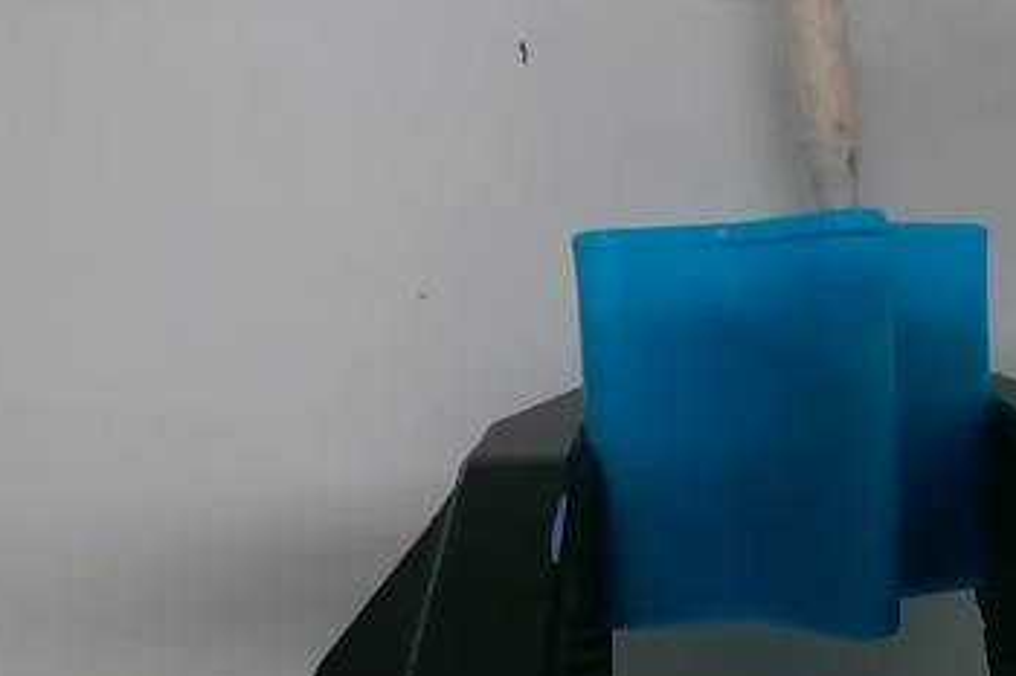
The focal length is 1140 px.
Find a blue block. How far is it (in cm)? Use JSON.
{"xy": [782, 367], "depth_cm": 8.0}
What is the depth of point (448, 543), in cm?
7.0
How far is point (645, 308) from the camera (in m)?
0.082
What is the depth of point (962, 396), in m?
0.085
